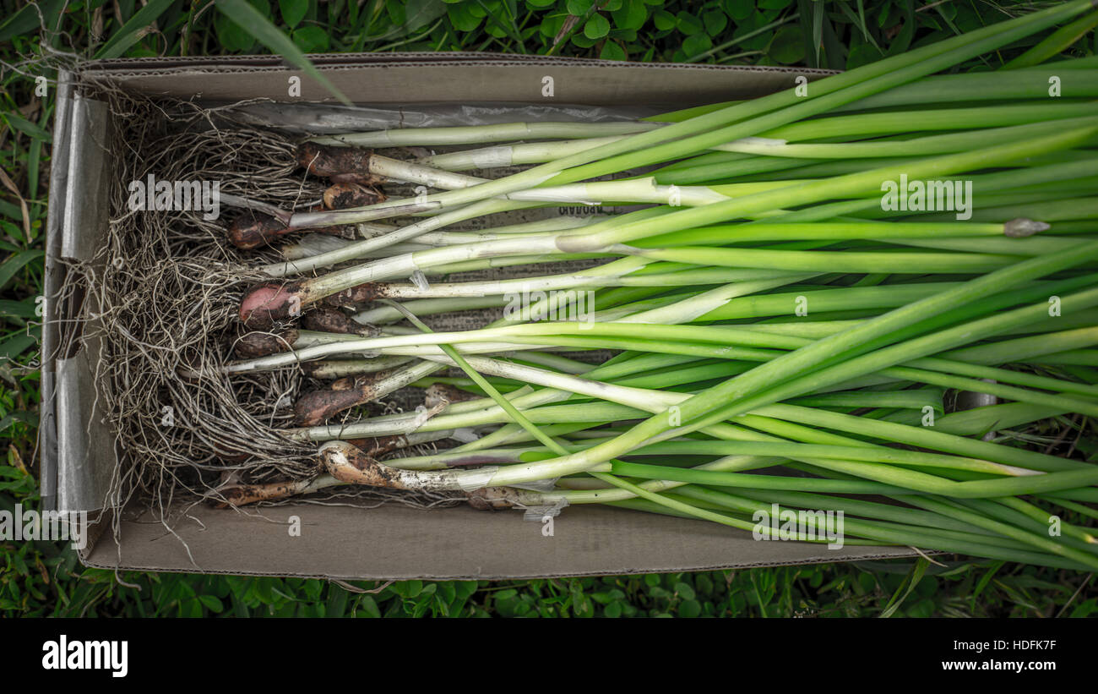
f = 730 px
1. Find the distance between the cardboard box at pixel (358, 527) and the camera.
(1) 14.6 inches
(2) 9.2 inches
1
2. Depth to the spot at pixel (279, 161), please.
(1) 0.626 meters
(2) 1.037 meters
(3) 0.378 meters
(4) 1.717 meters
3
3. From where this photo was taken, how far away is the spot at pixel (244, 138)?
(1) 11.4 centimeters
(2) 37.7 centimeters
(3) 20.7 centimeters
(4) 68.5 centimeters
2
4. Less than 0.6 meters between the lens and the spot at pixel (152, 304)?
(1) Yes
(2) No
1
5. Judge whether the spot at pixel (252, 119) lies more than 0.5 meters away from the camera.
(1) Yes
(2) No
2
